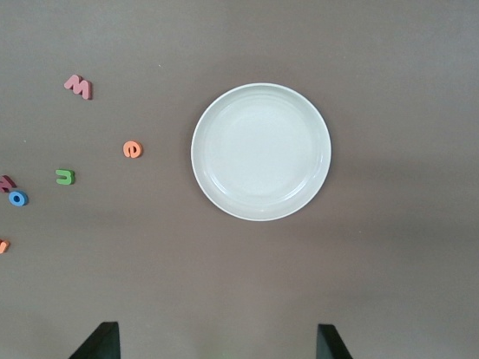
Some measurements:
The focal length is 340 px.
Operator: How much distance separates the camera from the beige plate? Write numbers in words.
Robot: Fifty centimetres
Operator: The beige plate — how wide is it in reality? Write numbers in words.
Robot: Twenty centimetres
